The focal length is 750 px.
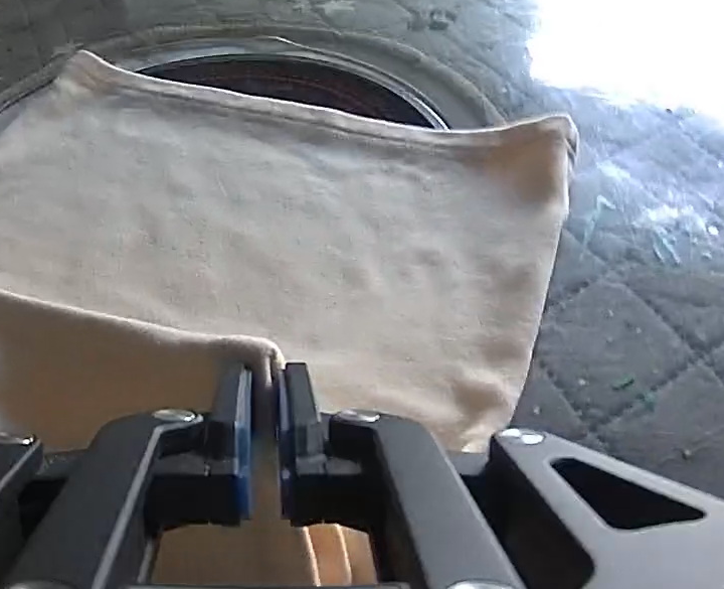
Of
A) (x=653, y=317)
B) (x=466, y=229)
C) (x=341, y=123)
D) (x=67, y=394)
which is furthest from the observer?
(x=341, y=123)

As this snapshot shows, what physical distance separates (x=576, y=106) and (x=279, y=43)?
181mm

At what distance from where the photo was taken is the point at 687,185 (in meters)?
0.328

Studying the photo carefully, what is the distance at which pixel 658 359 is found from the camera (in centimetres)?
25.8

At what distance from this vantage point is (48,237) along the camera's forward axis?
30.9cm

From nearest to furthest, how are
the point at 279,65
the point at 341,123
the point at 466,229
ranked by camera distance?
1. the point at 466,229
2. the point at 341,123
3. the point at 279,65

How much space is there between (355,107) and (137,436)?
0.312 meters

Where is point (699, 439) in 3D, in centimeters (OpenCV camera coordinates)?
(11.5, 5.1, 23.3)

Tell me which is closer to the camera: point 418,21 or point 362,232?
point 362,232

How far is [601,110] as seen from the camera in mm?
373

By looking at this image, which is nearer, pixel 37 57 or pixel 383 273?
pixel 383 273

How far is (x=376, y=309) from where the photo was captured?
0.911 feet

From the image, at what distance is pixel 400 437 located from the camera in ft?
0.314

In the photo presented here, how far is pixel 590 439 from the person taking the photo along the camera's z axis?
0.237 m

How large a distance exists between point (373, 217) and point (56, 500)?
250 mm

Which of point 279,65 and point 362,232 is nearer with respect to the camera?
point 362,232

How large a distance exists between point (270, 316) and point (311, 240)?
0.044 m

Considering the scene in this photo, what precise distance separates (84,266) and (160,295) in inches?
1.57

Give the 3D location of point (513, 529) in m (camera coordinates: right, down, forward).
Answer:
(0.018, 0.028, 0.084)

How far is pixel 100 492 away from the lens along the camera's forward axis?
0.077 m

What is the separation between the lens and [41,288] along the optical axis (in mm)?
287

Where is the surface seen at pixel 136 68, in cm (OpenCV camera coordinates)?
(-13.4, -13.4, 41.8)

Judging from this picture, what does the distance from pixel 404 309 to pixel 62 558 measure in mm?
219
